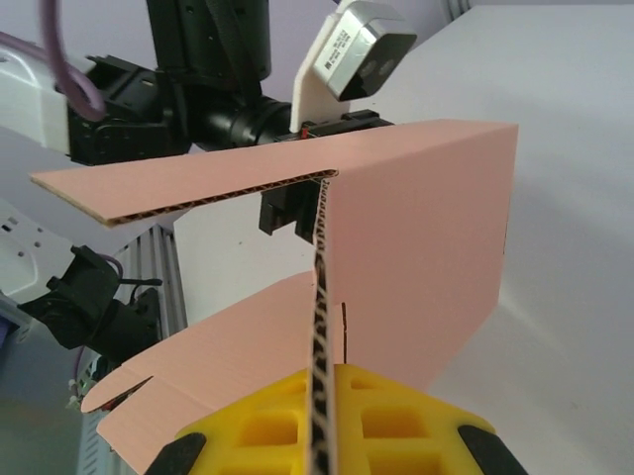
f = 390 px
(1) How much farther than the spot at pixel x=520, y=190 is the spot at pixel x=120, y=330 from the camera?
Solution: It's 7.2 centimetres deeper.
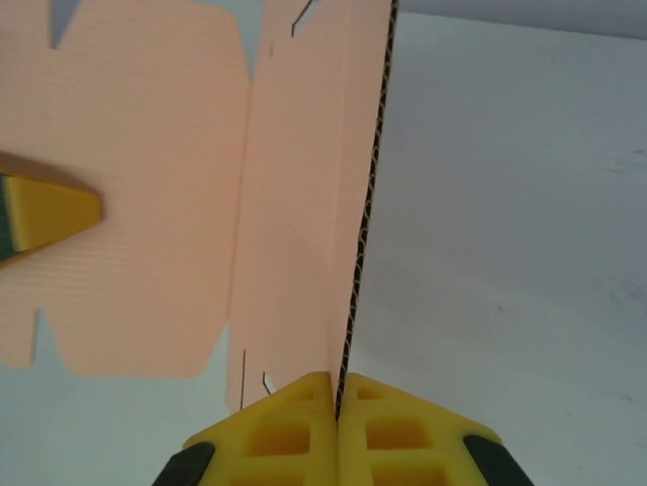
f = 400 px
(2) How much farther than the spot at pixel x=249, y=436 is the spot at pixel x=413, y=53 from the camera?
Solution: It's 39.3 centimetres deeper.
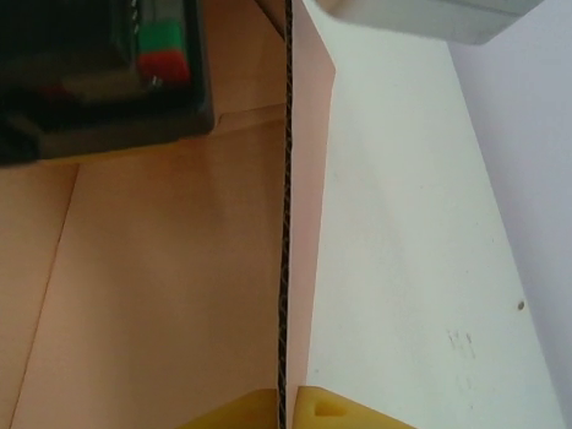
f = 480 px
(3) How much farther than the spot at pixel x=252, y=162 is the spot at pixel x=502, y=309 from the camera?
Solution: It's 27.3 centimetres deeper.
